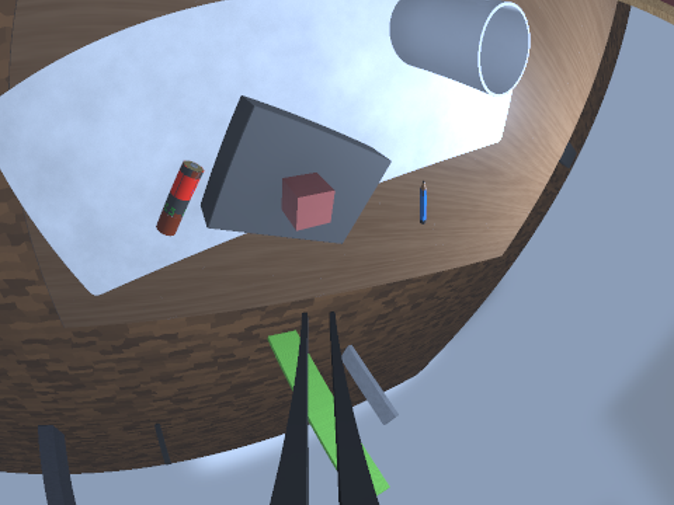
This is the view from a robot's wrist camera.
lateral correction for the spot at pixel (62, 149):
left
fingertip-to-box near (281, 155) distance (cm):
14.7
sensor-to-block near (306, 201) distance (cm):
23.8
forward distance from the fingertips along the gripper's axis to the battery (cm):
12.1
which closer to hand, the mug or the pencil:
mug
